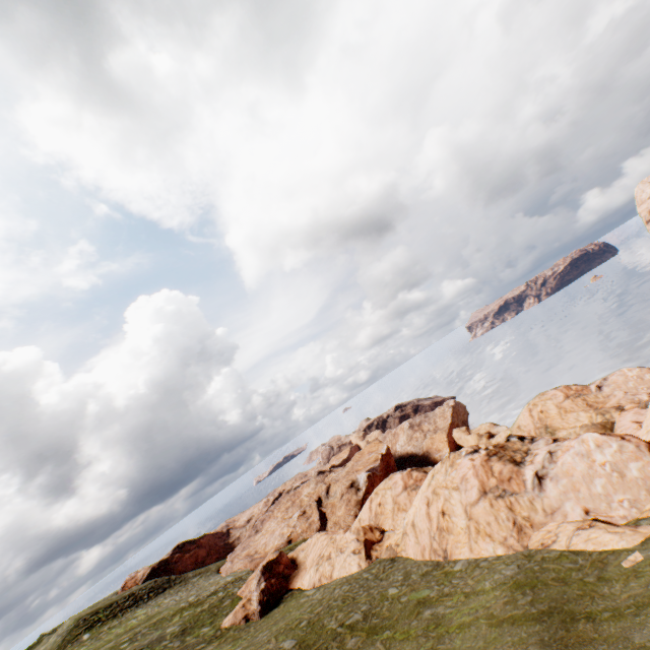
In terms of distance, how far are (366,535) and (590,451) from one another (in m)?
21.0

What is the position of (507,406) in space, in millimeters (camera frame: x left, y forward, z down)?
(-44630, 79562, 20015)

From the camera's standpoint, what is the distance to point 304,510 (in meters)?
58.8

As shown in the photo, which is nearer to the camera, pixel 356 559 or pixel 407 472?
pixel 356 559

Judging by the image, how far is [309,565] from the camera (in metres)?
36.2

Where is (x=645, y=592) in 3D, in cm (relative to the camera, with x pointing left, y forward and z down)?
(-1147, 1163, 958)

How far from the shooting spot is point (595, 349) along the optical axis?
7819 centimetres

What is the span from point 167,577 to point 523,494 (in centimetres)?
6570

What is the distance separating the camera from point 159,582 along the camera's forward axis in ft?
189

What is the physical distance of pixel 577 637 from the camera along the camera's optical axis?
10.6 m

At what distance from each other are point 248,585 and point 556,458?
36.0 m

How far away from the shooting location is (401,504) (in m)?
36.6

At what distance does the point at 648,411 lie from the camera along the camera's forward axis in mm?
21797

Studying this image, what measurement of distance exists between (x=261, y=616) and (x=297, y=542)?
905 inches

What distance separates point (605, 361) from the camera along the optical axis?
69.0 metres

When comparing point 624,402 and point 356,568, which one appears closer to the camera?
point 356,568

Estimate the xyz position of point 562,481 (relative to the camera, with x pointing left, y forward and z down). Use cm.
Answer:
(-1527, 2092, 1010)

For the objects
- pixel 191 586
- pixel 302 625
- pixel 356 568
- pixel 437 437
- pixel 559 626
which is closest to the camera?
pixel 559 626

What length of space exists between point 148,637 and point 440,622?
35470 mm

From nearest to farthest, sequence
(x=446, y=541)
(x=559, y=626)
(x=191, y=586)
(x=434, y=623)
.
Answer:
(x=559, y=626) → (x=434, y=623) → (x=446, y=541) → (x=191, y=586)

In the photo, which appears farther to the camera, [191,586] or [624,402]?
[191,586]

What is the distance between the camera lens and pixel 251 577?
130 ft

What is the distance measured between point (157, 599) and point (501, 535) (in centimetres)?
5625
